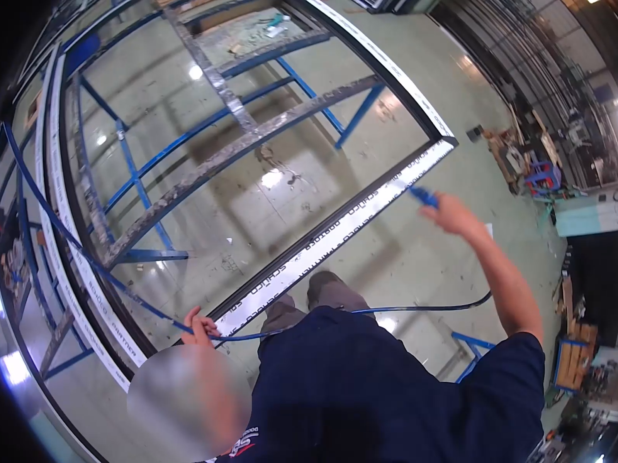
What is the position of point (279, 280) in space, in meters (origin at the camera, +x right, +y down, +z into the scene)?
(-0.078, 0.124, 0.599)

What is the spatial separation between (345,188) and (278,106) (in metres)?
0.804

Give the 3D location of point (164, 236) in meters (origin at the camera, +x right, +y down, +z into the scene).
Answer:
(-0.828, 0.029, 1.170)

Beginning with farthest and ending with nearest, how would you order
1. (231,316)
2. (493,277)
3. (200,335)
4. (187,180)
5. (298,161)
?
(298,161) > (187,180) > (231,316) > (200,335) > (493,277)

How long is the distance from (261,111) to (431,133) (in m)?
1.242

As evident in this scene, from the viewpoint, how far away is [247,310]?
57.6 centimetres

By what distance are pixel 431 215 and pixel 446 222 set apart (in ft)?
0.131

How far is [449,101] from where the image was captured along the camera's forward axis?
66.28 inches

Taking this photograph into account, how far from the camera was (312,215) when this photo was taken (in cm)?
151.3

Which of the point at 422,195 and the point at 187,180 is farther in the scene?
the point at 187,180

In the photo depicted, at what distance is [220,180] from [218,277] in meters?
0.592

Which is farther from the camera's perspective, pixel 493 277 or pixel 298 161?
pixel 298 161

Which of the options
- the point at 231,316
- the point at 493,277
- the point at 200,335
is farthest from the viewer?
the point at 231,316

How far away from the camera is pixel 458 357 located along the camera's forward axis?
1.623 meters

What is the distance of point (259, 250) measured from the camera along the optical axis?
4.677 feet

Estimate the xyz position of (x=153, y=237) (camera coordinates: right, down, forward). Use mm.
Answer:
(-930, 35, 1196)

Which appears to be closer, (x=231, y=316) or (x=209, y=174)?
(x=231, y=316)

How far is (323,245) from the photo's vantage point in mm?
625

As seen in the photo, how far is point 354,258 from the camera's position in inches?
58.00

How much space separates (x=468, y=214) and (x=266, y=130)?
59.9cm

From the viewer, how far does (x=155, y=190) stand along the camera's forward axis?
50.60 inches

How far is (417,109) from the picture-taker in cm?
73.9

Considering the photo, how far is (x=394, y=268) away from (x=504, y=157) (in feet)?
5.577
